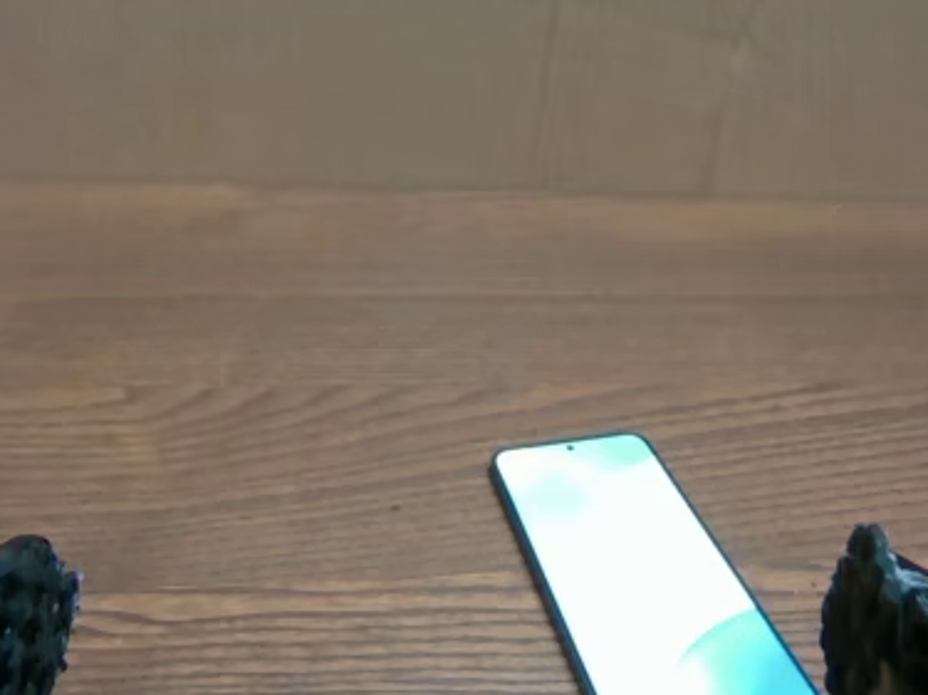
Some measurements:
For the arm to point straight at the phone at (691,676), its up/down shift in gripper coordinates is 6.2 inches down.
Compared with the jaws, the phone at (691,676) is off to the right.
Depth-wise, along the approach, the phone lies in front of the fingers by 4.5 inches.
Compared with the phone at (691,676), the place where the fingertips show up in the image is higher.
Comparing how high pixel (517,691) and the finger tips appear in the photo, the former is lower.
